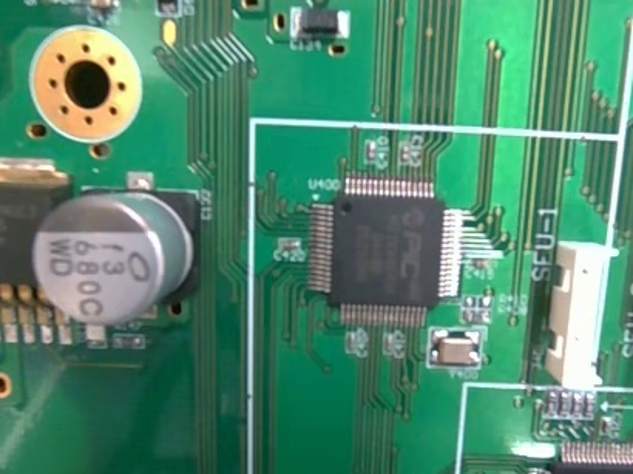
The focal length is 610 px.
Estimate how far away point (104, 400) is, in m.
0.058
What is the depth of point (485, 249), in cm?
5.5
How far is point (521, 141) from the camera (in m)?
0.053
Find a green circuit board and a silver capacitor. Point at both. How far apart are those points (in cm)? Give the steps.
Green circuit board: pixel (379, 363), depth ≈ 5.7 cm
Silver capacitor: pixel (91, 257), depth ≈ 4.5 cm
Offset in the image plane ≈ 2.3 cm
Depth offset = 5.7 - 4.5 = 1.2 cm
Distance = sqrt(offset in the image plane^2 + depth offset^2) = sqrt(2.3^2 + 1.2^2) = 2.6 cm
